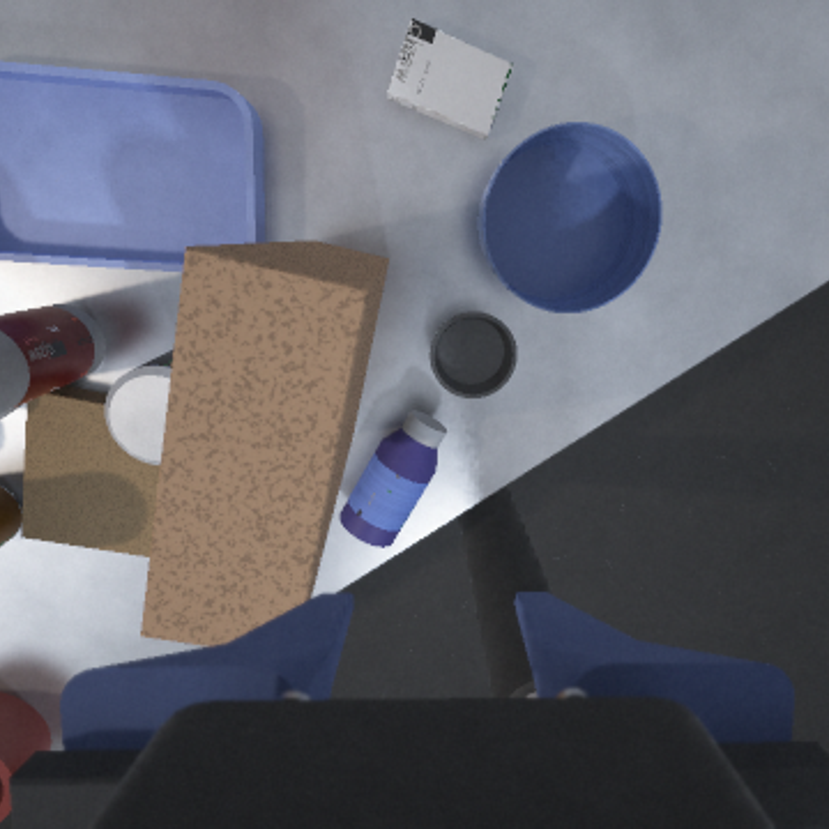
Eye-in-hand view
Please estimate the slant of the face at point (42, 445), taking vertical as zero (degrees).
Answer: 90 deg
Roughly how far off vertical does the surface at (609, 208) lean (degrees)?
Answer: 90 deg
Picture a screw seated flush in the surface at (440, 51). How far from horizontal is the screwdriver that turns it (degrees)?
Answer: 90 deg
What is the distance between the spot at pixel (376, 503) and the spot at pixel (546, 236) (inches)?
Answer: 9 inches
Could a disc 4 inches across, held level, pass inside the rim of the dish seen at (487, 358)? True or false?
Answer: False
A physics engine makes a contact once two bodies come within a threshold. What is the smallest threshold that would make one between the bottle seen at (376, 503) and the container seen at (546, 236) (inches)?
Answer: 4 inches
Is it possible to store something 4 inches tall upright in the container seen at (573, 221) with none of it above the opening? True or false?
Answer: False
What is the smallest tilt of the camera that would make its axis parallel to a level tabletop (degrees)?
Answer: 73 deg
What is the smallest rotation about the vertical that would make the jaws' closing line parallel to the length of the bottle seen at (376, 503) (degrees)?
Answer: 61 deg
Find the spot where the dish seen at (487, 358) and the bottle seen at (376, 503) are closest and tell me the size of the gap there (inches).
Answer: 1 inch
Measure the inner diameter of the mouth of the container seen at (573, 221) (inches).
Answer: 4 inches
